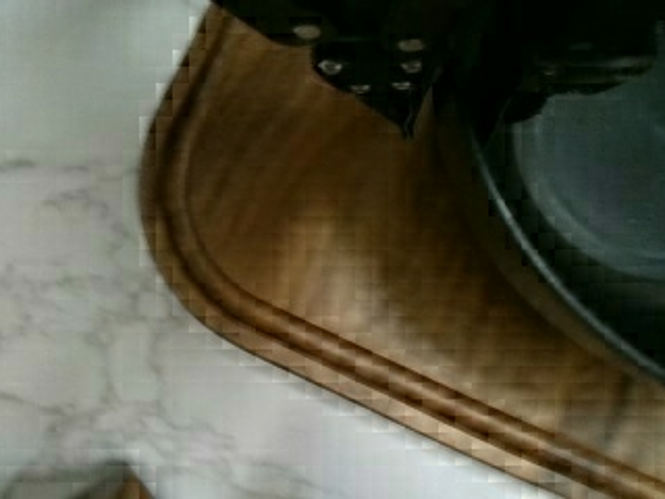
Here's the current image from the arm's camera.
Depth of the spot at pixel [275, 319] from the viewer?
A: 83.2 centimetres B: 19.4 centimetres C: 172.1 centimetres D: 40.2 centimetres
B
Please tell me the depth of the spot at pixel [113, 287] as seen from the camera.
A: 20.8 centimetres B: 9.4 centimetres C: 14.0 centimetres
A
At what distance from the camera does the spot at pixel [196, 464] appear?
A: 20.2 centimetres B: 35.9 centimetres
A
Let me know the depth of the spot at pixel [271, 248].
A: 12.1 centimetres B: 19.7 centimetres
B
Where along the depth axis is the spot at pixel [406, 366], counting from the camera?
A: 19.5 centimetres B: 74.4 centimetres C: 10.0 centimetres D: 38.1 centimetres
A
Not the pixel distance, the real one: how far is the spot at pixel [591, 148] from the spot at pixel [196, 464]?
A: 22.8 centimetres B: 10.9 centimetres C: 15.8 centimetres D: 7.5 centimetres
C
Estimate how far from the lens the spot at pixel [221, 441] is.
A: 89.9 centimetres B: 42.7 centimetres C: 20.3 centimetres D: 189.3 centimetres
C
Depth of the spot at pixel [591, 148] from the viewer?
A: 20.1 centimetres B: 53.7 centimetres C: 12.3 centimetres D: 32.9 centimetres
A
